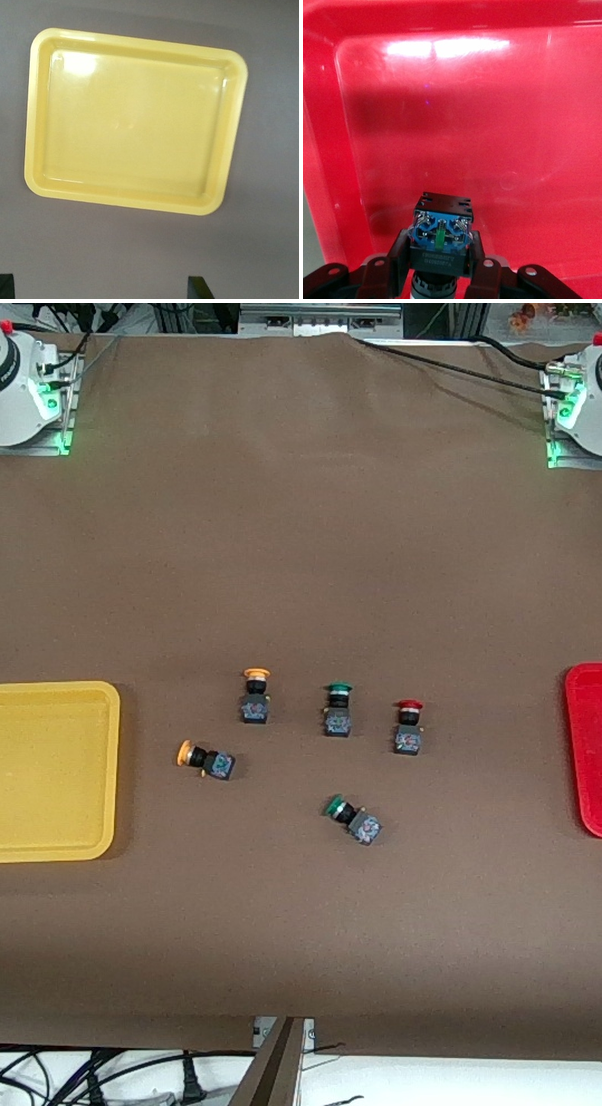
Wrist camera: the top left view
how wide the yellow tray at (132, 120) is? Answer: 33.6 cm or so.
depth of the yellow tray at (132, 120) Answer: 49.3 cm.
